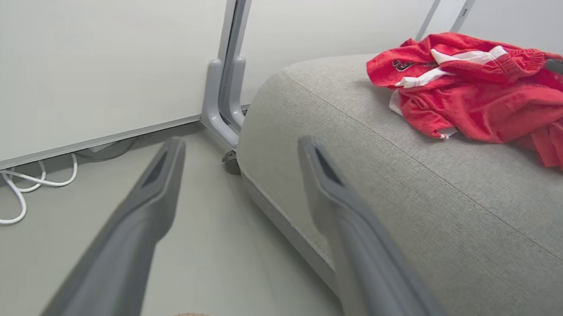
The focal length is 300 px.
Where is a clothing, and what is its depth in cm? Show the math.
Position in the image: (481, 102)
Opposite edges: (474, 140), (501, 43)
Apparent size = sqrt((501 - 474)^2 + (140 - 43)^2) = 101 px
Actual size ≈ 12.2 cm
Distance = focal length * actual size / apparent size = 300 * 12.2 / 101 = 36.2 cm
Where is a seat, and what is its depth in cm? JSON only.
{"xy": [475, 231], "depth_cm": 31.5}
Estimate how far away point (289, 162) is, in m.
0.502
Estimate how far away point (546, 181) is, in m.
0.342
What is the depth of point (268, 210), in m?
0.603
